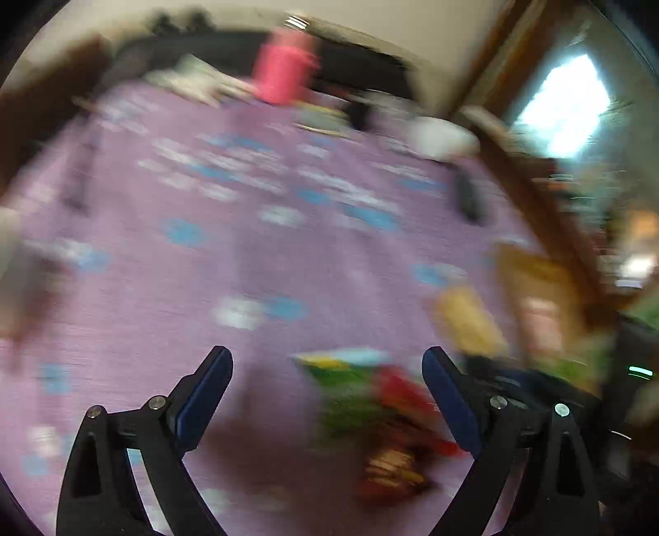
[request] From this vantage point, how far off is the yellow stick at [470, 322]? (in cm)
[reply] 18.6 cm
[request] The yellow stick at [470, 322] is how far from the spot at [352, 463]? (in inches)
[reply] 5.7 in
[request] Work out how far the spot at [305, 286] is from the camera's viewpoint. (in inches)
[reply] 7.4 in
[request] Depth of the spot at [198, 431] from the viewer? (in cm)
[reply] 6.8 cm
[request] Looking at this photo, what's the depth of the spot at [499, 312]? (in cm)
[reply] 25.9 cm
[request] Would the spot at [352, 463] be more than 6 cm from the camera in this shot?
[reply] yes
